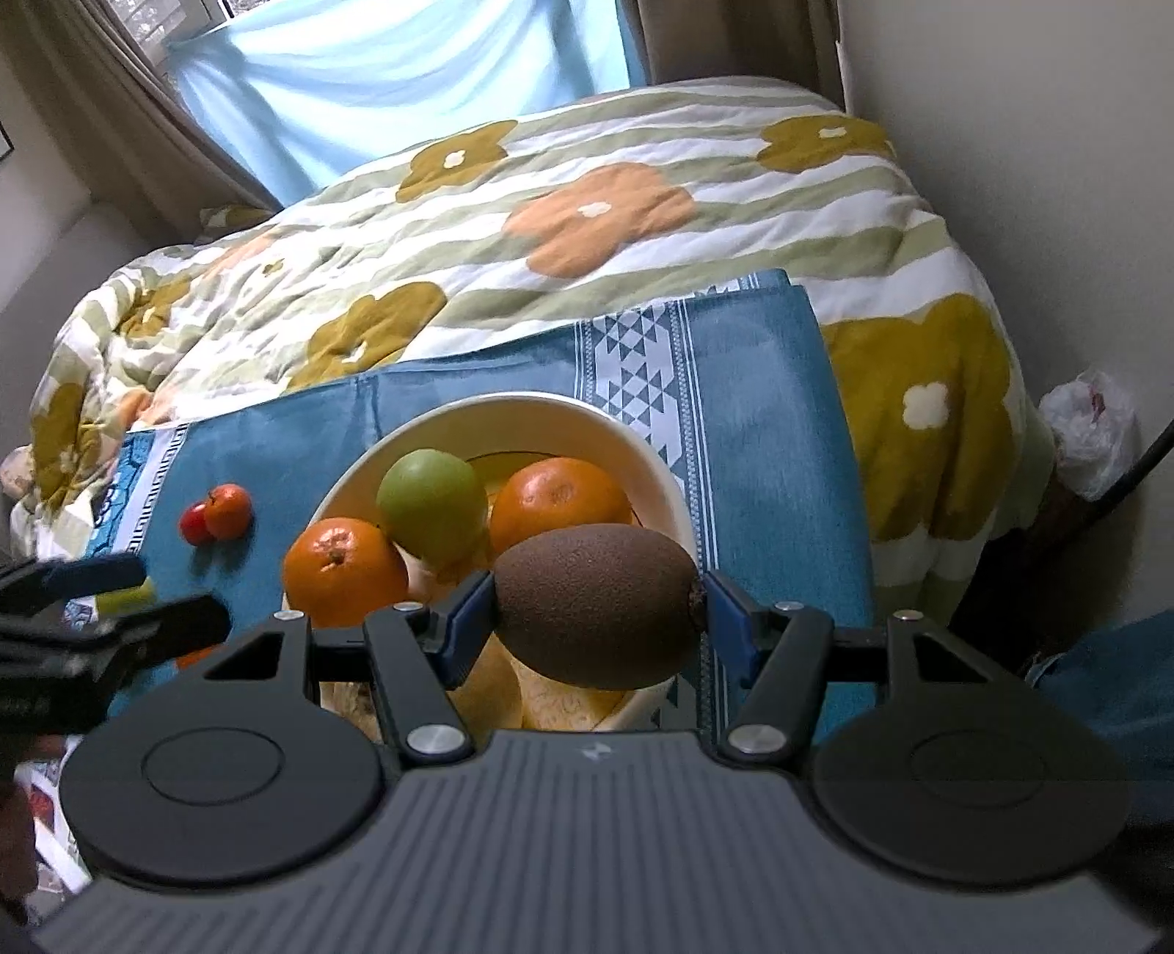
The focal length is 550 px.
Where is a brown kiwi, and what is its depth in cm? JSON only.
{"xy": [596, 604], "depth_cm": 12.6}
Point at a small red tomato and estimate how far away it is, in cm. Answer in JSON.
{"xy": [230, 505], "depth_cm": 31.1}
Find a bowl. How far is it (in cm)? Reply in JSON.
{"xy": [507, 432], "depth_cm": 28.4}
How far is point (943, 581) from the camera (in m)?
0.453
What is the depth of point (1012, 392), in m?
0.436
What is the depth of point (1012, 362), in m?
0.455
